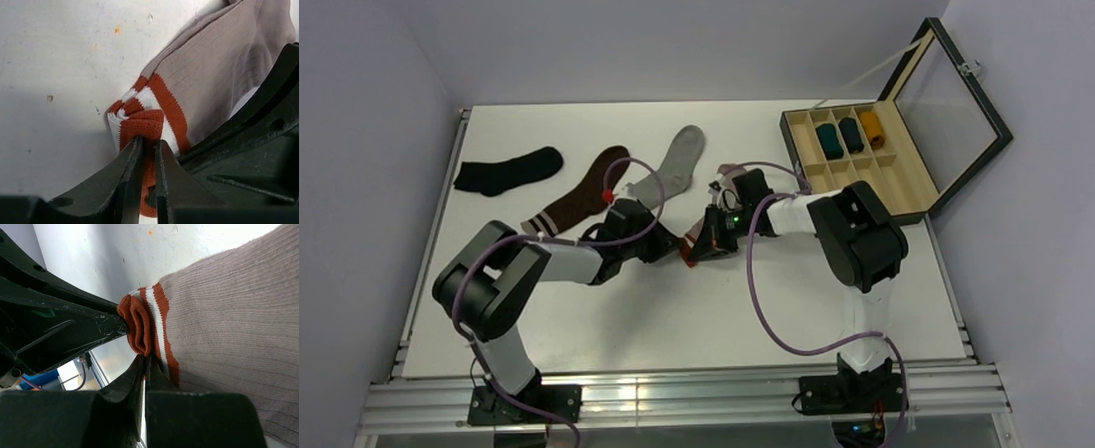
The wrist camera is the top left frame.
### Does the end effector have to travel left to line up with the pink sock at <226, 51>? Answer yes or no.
No.

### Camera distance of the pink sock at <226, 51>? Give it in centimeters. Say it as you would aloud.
Twenty centimetres.

